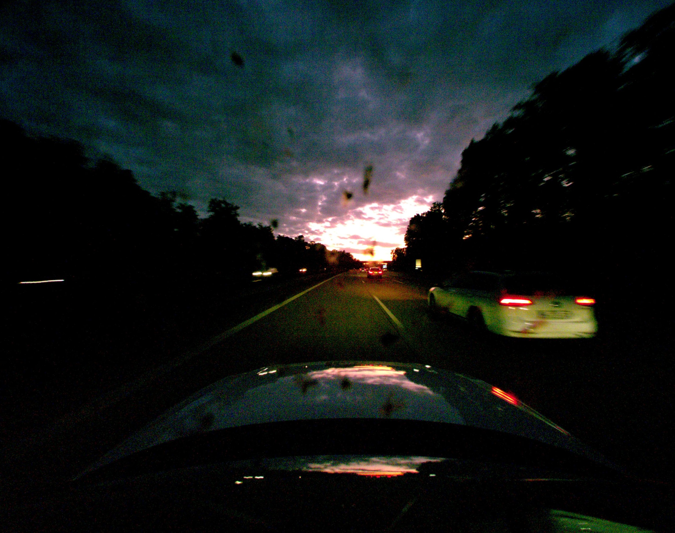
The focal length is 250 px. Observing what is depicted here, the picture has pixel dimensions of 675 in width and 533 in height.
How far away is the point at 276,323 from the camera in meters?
6.74

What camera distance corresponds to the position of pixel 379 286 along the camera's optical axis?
61.8 ft

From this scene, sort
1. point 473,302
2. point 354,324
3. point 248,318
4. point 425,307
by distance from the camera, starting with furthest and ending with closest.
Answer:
point 425,307
point 248,318
point 354,324
point 473,302

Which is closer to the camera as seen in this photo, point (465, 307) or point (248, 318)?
point (465, 307)

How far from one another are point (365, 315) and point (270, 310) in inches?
134

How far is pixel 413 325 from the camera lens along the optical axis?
6429mm

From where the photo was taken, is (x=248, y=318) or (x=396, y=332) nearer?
(x=396, y=332)

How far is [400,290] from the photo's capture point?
52.4 feet

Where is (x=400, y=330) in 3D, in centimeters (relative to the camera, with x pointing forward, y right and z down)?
(592, 138, 151)

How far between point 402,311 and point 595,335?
5.26 m

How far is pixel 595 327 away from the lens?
321 cm

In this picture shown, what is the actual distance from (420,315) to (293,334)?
4171 mm

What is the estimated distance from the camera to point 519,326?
4.00 meters

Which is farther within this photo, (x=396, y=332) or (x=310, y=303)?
(x=310, y=303)

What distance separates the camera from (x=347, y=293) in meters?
14.1

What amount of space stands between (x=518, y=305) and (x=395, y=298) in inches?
319

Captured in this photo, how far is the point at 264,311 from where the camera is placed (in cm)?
863

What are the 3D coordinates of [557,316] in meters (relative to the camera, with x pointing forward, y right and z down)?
(3.38, 2.89, 0.68)

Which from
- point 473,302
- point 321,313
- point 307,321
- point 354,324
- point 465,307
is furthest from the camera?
point 321,313

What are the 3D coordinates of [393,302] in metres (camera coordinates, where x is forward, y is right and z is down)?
(10.63, 2.18, 1.54)

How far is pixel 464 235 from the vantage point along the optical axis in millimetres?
64605

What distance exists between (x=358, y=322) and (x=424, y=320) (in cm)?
184

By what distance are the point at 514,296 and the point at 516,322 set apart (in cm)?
44
